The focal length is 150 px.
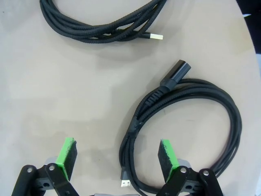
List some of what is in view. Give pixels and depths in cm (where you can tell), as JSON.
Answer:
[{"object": "coiled cable", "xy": [232, 122]}, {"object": "plug", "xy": [175, 73], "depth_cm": 13.1}]

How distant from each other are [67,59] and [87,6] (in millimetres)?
60

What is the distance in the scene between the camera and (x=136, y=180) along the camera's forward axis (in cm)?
16.4

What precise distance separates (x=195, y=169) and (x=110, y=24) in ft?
0.688

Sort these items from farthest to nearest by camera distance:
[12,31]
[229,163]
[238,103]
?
[229,163]
[238,103]
[12,31]

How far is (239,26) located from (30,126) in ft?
0.980

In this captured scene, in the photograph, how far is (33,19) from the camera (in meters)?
0.126

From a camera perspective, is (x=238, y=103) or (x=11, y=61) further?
(x=238, y=103)

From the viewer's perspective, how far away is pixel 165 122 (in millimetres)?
163

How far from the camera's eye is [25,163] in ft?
0.577

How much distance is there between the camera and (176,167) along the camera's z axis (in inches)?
3.53

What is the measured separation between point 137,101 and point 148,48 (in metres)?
0.057

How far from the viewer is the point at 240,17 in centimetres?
13.1

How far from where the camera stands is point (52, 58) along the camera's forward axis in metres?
0.141

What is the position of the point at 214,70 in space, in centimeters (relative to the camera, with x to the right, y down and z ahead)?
(9.7, -3.6, 14.9)

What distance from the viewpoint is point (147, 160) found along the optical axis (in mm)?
175

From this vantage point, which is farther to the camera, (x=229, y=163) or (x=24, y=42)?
(x=229, y=163)

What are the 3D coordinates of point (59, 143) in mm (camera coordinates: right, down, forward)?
(-90, 53, 167)
